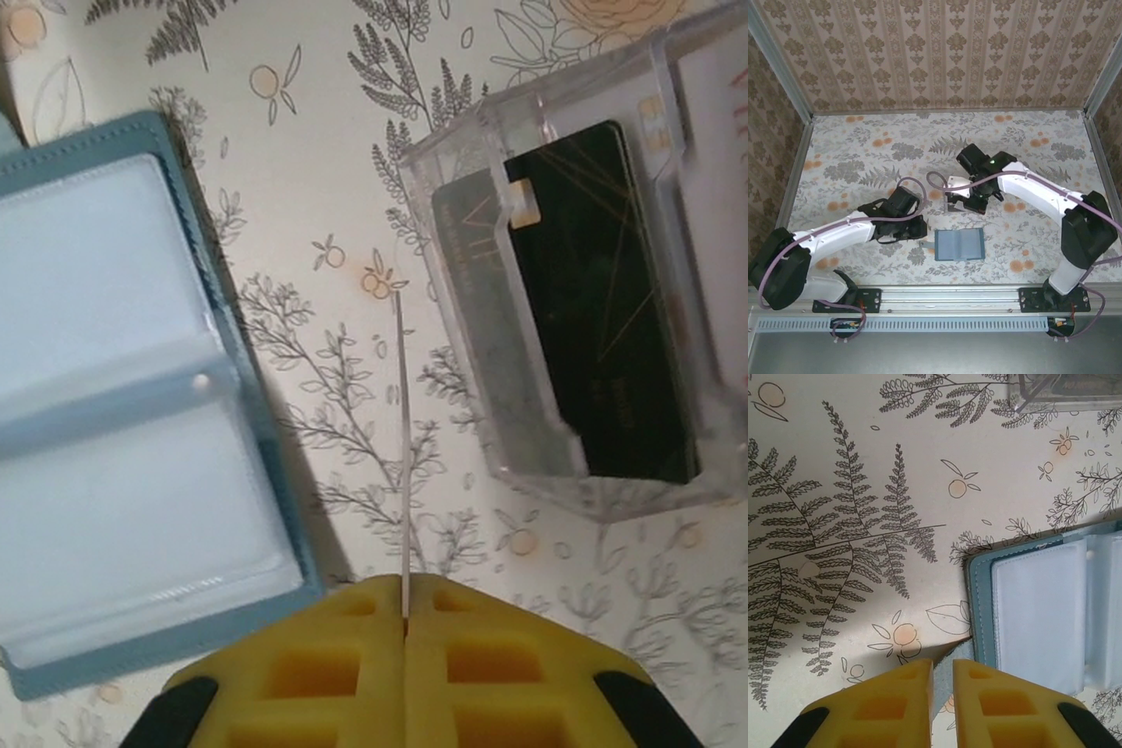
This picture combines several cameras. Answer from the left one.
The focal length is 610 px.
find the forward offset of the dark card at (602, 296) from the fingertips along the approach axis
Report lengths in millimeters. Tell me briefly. 68 millimeters.
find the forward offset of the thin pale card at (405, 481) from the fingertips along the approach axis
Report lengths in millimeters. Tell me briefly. 89 millimeters.
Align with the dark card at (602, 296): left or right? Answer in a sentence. The answer is right.
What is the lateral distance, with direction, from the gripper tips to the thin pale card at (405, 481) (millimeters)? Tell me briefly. 3 millimeters to the right, roughly.
